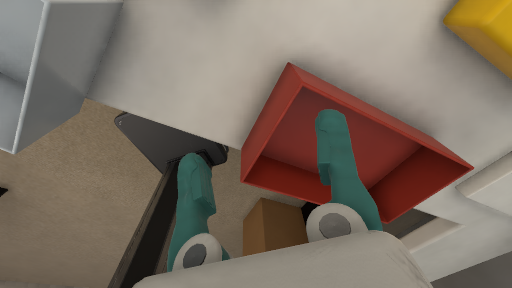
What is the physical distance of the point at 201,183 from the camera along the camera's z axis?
10.1 cm

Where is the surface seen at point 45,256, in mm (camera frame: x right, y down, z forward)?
(-2356, 1259, 2105)

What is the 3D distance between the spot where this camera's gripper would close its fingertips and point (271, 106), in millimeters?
168

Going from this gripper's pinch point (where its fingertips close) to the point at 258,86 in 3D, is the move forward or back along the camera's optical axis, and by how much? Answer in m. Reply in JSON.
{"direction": "forward", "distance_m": 0.177}

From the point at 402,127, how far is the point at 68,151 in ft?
5.83

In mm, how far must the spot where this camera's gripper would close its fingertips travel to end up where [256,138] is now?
174

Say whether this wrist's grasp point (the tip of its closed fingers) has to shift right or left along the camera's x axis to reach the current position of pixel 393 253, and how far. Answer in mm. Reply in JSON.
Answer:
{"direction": "right", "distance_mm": 26}

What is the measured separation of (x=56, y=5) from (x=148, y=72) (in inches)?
5.15

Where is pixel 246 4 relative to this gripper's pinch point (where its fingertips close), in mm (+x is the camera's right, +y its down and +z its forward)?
(-14, -177, 114)

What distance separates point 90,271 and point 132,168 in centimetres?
212.4

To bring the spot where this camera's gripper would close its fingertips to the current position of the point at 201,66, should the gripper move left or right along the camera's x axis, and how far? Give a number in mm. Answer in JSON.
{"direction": "left", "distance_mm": 82}

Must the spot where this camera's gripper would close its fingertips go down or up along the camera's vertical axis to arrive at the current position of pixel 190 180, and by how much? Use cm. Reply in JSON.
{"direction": "down", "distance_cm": 2.0}

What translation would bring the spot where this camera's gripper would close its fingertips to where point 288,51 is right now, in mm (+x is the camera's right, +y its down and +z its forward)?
(45, -134, 148)

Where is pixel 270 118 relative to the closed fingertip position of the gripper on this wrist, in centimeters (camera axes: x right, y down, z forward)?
(1.9, -3.7, 14.3)

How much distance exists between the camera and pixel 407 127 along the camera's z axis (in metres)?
0.31

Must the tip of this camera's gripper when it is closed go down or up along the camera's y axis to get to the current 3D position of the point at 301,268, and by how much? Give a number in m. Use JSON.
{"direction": "down", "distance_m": 0.026}

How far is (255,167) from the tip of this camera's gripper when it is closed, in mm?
223

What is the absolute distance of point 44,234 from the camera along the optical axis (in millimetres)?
1843

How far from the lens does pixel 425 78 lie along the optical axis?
0.998ft

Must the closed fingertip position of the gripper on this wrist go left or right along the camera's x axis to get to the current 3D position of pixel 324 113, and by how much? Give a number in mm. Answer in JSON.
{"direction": "right", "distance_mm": 36}
